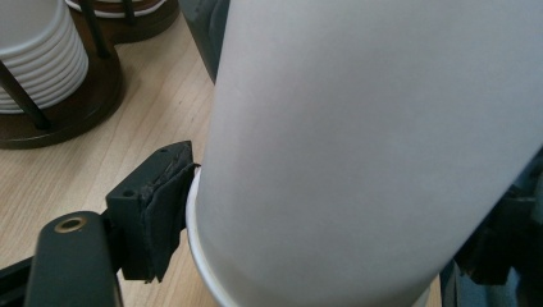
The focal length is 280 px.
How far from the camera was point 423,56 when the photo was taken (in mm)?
39

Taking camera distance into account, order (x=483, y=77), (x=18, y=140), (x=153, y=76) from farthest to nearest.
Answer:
(x=153, y=76) > (x=18, y=140) > (x=483, y=77)

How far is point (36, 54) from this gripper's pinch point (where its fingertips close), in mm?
144

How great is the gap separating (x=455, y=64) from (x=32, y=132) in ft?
0.680

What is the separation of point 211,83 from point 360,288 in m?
0.197

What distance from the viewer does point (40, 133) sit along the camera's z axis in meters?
0.163

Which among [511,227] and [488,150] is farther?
[511,227]

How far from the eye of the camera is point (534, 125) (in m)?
0.043

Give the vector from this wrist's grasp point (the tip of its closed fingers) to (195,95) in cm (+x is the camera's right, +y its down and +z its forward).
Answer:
(-6.9, -4.7, 10.5)

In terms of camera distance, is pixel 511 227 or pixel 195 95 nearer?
pixel 511 227

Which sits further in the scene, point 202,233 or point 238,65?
point 202,233

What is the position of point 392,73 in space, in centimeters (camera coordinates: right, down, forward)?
(1.8, -1.2, 4.1)

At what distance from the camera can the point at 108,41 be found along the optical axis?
199 millimetres

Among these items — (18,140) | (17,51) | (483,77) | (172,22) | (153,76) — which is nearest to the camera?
(483,77)

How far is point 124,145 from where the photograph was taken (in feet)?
0.604

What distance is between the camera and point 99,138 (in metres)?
0.182

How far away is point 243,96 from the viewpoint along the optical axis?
0.173ft

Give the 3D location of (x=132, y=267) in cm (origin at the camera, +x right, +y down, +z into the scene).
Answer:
(-3.4, 2.8, 6.8)

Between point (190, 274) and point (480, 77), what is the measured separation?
0.541 feet

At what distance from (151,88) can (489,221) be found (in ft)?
0.693

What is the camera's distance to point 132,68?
0.212m

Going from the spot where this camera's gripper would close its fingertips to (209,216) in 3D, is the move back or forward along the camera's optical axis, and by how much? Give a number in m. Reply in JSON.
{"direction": "back", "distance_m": 0.036}

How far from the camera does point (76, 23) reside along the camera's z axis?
0.205 metres

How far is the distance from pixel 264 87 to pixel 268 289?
52mm

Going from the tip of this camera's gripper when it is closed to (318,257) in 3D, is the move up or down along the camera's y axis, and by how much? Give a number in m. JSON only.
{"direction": "down", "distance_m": 0.020}

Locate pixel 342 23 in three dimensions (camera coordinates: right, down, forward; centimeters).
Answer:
(1.0, -1.9, 4.0)

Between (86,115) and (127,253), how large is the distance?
0.146 m
